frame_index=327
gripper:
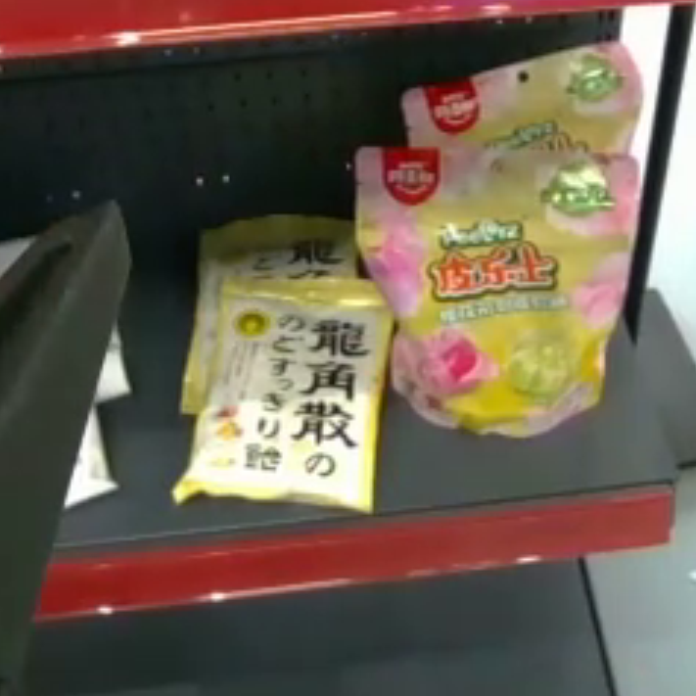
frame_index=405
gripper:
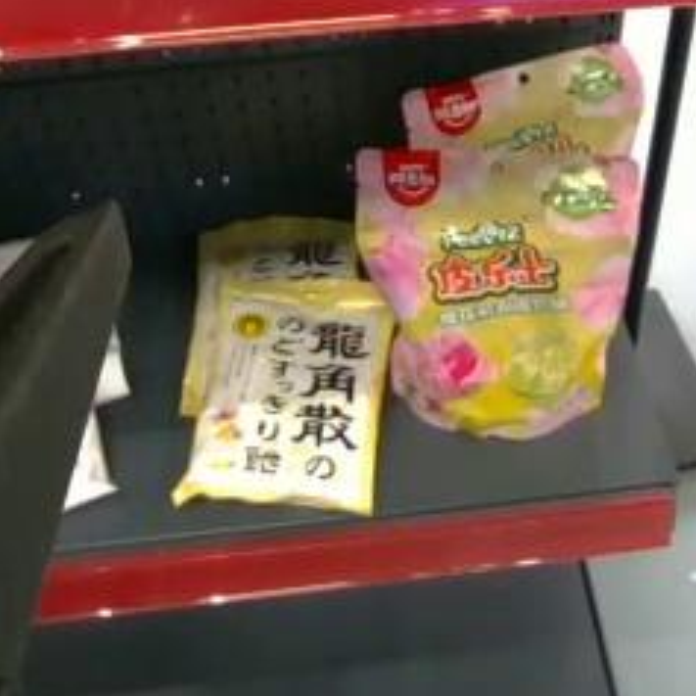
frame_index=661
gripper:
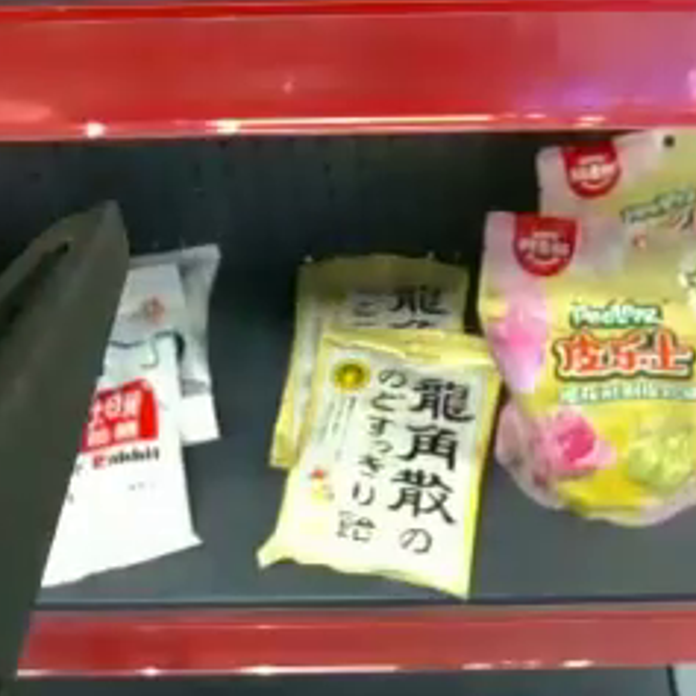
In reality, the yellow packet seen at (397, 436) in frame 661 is 5 inches wide.
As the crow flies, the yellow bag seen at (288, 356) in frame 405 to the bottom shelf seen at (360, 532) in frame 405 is 5 inches.
